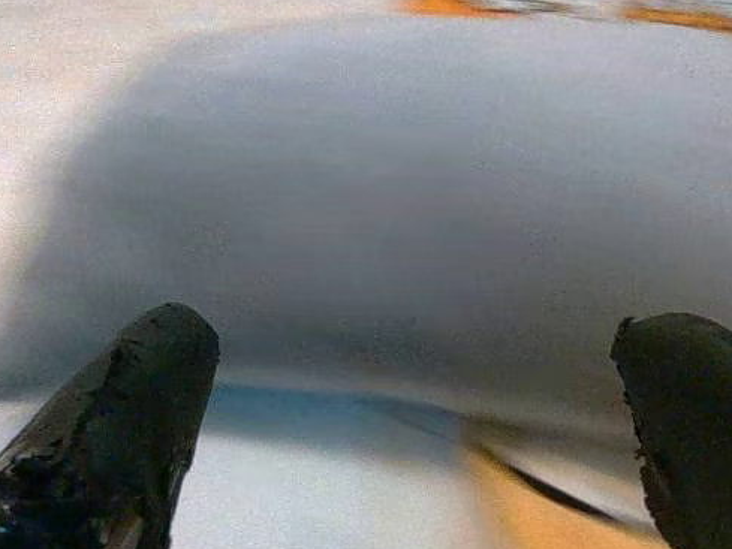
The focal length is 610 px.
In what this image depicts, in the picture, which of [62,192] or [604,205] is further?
[62,192]

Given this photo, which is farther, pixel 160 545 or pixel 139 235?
pixel 139 235

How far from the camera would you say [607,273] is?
0.643 feet

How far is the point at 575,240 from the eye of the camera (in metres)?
0.199

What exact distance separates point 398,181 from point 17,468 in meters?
0.170

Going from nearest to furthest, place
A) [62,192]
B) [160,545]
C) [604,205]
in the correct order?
[160,545], [604,205], [62,192]

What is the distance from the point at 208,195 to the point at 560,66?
151 mm

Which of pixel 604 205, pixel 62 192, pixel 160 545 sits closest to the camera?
pixel 160 545

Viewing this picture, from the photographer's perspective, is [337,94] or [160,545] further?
[337,94]

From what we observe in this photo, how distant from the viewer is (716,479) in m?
0.073

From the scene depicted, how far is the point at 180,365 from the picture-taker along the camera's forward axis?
0.085 m

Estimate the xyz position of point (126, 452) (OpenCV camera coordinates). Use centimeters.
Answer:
(-2.7, 2.0, 6.7)

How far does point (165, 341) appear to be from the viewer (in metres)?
0.086

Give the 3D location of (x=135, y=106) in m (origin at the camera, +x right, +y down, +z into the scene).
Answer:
(-0.100, -0.073, 0.265)

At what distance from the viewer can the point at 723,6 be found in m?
0.790

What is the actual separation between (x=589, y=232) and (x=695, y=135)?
6.3cm

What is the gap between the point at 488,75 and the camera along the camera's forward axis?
24.2 centimetres

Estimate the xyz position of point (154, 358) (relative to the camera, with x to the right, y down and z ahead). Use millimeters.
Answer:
(-28, 11, 81)

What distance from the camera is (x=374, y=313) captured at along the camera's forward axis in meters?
0.211

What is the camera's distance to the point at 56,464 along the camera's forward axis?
6.1 centimetres

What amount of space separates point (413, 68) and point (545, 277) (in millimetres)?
108

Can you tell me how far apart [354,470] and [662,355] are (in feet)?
0.779

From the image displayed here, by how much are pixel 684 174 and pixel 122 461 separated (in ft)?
0.670
